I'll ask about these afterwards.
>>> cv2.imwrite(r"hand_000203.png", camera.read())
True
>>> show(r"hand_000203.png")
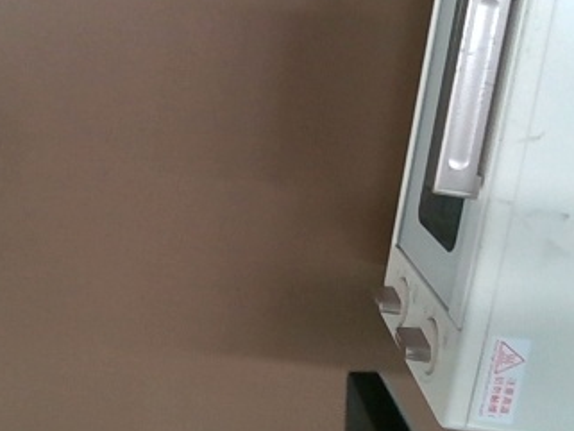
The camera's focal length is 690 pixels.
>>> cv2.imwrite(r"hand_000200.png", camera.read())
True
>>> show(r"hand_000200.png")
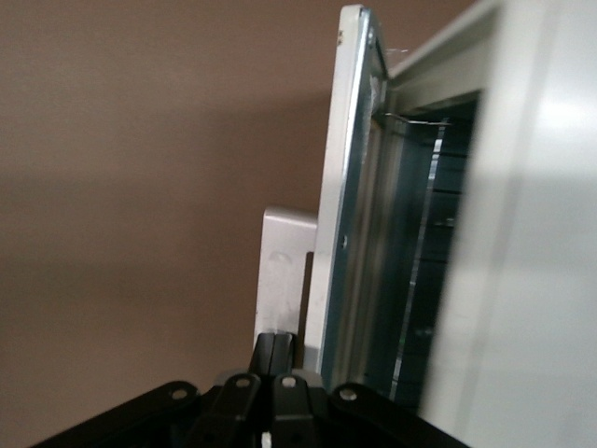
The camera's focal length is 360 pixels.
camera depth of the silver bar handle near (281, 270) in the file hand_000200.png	17.0 centimetres.
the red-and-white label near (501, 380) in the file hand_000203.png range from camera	44.0 centimetres.
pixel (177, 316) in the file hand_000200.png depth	33.8 centimetres.
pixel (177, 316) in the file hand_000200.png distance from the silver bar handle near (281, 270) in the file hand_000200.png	21.1 centimetres.
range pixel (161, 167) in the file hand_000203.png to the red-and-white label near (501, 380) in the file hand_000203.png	31.1 centimetres.
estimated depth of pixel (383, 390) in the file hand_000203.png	13.2 centimetres.
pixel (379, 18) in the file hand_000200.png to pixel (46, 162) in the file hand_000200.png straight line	30.3 centimetres.
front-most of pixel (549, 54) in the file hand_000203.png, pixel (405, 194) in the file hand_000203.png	Pixel (549, 54) in the file hand_000203.png.
